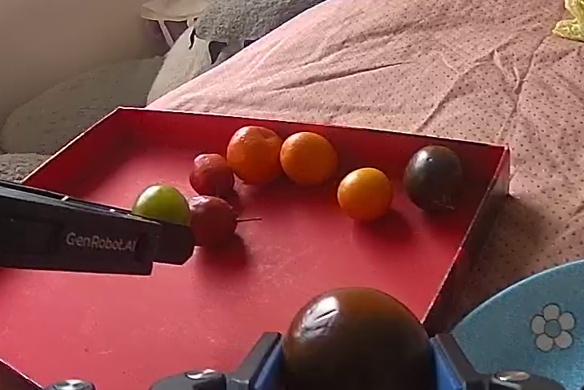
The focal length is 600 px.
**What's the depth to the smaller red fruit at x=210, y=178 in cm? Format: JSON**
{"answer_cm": 38.2}

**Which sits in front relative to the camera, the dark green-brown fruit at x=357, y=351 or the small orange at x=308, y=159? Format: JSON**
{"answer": "dark green-brown fruit"}

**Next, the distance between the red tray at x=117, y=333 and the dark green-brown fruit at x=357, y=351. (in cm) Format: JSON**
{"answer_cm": 23.3}

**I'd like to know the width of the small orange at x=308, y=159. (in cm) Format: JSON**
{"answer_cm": 3.6}

